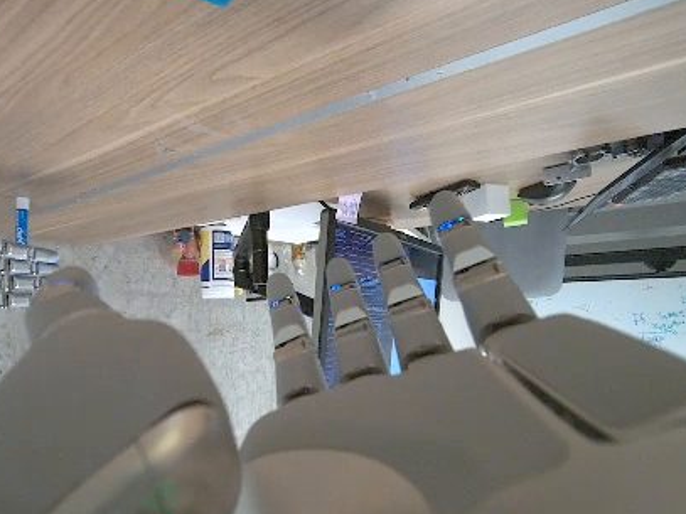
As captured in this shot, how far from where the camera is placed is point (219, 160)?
0.458 meters

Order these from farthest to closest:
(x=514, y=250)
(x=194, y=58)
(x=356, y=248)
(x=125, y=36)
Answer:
(x=514, y=250) → (x=356, y=248) → (x=194, y=58) → (x=125, y=36)

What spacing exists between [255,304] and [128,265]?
2.181ft

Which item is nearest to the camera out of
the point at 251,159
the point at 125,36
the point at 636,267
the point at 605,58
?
the point at 125,36

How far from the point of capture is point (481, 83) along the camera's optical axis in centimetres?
35.8

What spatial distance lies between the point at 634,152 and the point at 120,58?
84.4 cm

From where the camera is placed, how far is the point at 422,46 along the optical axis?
29.7 centimetres

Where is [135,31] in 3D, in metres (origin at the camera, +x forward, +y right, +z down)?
(0.240, -0.140, -0.140)

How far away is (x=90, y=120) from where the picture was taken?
1.090 ft

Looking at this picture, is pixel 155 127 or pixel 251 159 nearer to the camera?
pixel 155 127

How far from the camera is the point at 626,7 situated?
0.953 ft

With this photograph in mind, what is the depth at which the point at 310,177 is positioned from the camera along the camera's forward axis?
54.4 cm

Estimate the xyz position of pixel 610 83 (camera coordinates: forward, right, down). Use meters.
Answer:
(0.386, 0.228, -0.138)

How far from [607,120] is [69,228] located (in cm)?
90.0

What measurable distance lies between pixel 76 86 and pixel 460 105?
1.134 ft

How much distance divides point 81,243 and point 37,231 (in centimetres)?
13.1

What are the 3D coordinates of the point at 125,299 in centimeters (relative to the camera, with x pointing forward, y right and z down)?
(100.4, -64.3, 11.3)

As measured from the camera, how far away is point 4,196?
1.640ft

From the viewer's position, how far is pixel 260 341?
1.623 meters

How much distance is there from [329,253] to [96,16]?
492 millimetres

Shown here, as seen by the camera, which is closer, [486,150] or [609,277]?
[486,150]

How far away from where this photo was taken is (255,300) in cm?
161.5

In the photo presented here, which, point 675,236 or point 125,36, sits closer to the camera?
point 125,36
